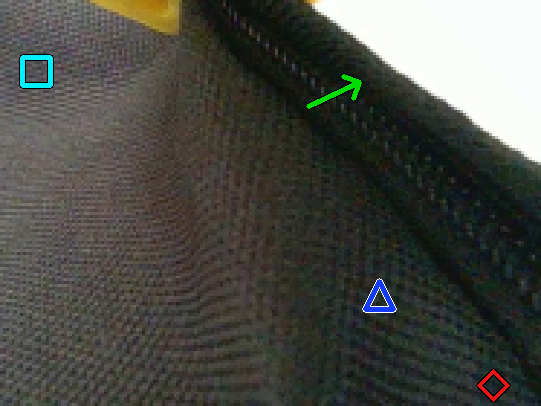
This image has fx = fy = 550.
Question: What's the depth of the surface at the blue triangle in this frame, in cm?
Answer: Roughly 6 cm

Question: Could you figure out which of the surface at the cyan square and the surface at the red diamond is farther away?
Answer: The surface at the cyan square

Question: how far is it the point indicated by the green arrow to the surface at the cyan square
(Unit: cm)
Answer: Roughly 9 cm

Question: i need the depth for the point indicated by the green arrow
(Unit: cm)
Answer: Roughly 6 cm

